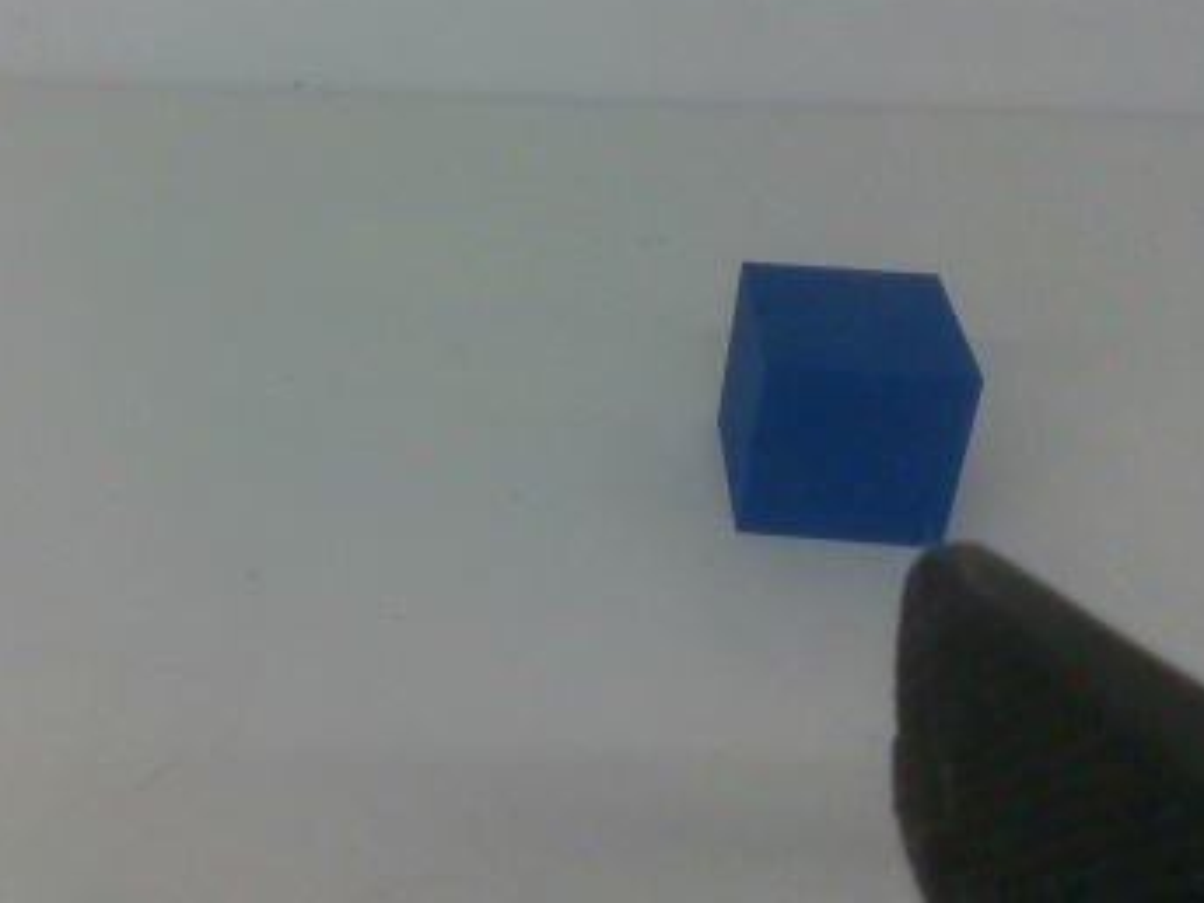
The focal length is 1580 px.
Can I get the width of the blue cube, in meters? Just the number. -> 0.061
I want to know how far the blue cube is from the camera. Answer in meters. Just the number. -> 0.364
